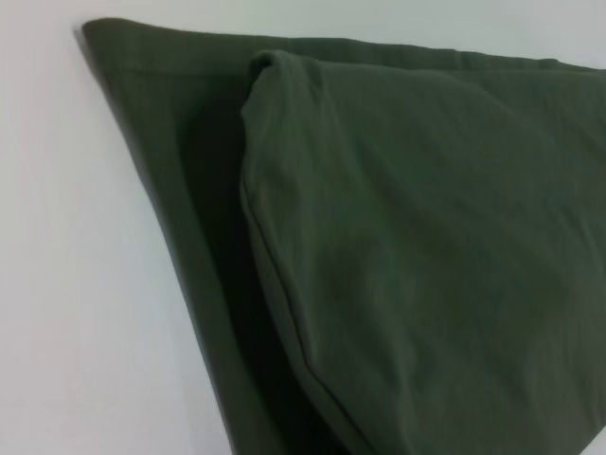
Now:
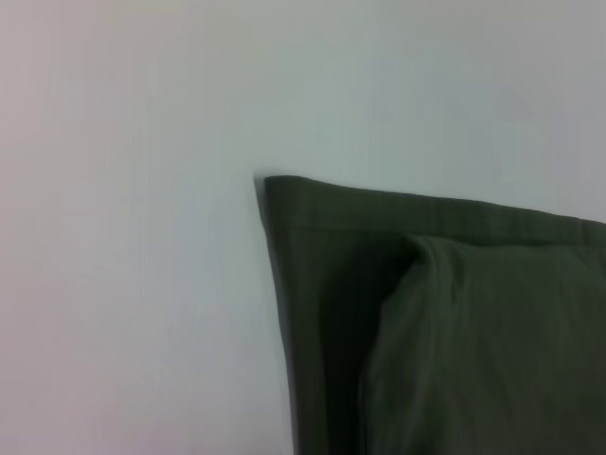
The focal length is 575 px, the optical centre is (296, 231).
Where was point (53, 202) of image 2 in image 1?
out of view
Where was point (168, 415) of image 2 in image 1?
out of view
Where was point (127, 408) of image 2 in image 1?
out of view
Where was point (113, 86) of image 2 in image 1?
out of view
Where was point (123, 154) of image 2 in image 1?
out of view
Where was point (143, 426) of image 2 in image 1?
out of view
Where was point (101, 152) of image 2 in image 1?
out of view
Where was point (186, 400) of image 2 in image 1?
out of view
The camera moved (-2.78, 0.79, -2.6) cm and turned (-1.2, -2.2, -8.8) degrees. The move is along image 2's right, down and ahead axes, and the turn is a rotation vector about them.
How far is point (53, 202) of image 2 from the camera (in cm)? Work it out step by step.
Same point in image 1: out of view, so can't triangulate
Depth ≈ 16.8 cm
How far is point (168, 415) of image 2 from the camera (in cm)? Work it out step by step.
Same point in image 1: out of view, so can't triangulate
Depth ≈ 17.4 cm
